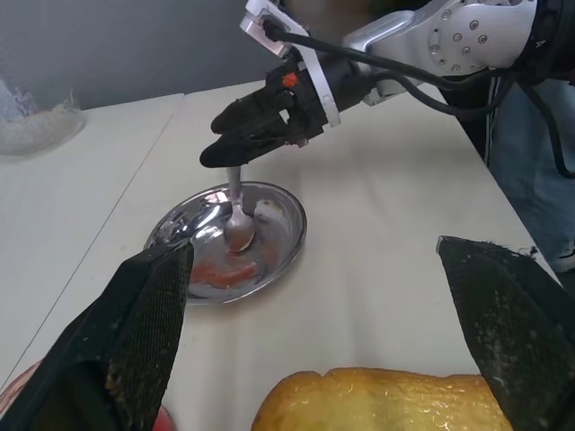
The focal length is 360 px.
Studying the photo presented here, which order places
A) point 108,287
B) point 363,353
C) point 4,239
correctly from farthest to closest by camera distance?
1. point 4,239
2. point 363,353
3. point 108,287

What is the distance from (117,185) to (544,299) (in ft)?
1.52

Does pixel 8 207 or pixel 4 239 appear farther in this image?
pixel 8 207

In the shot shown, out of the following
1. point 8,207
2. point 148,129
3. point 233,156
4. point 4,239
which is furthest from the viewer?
point 148,129

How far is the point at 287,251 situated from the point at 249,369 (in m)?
0.09

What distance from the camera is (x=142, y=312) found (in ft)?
0.22

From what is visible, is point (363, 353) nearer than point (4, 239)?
Yes

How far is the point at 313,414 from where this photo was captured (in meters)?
0.18

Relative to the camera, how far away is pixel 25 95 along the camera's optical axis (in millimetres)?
683

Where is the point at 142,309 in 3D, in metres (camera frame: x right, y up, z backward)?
(-0.028, -0.018, -0.067)

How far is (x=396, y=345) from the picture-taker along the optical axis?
0.22 metres

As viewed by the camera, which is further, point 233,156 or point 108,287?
point 233,156

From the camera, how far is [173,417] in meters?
0.21

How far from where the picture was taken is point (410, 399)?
0.18m

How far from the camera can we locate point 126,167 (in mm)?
473

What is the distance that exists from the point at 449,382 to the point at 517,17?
23.2 centimetres

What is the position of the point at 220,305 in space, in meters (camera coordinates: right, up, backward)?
(-0.052, -0.068, -0.269)

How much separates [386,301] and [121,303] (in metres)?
0.21

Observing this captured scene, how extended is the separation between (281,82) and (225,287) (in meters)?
0.17

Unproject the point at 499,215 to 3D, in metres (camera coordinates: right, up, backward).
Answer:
(0.171, 0.001, -0.285)

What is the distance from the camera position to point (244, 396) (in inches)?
8.51

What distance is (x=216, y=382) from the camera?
226 millimetres
